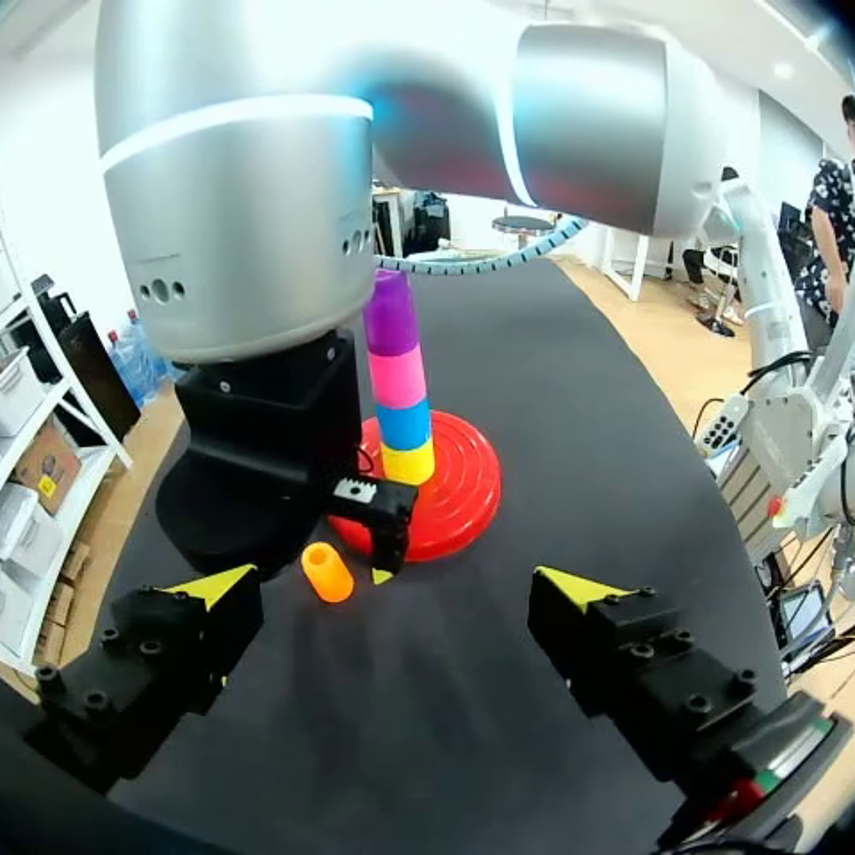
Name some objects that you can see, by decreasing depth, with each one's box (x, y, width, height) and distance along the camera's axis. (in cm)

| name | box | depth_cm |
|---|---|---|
| plastic water bottle | [128, 310, 57, 71] | 193.4 |
| plastic water bottle | [109, 330, 46, 76] | 174.5 |
| red round plate | [330, 411, 172, 152] | 32.5 |
| orange plastic cup | [301, 542, 53, 62] | 25.7 |
| purple cup | [363, 271, 56, 85] | 23.2 |

